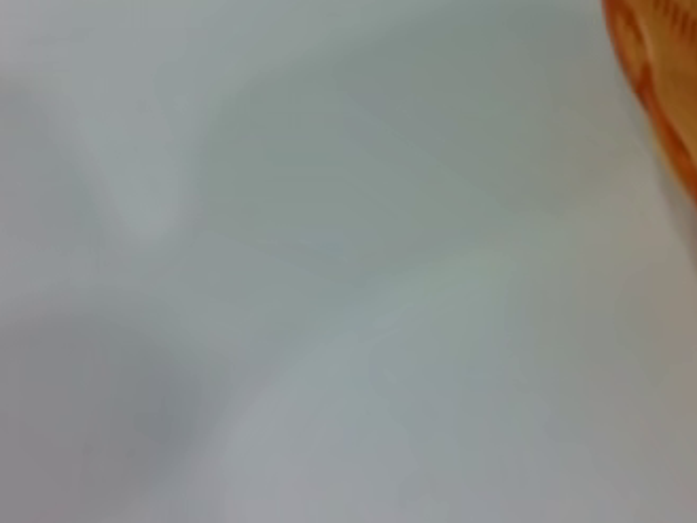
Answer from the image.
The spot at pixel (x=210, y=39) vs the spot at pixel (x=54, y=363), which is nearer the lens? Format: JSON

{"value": "spot at pixel (x=54, y=363)"}

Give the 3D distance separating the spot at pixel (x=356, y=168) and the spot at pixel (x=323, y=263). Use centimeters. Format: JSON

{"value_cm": 3.1}

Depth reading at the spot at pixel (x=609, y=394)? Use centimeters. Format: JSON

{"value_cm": 28.2}

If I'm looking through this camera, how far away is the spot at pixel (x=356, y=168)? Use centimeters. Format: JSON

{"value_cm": 33.1}

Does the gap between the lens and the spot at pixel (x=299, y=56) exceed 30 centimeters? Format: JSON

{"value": true}

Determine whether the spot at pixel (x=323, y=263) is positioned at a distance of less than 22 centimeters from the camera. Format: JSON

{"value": false}

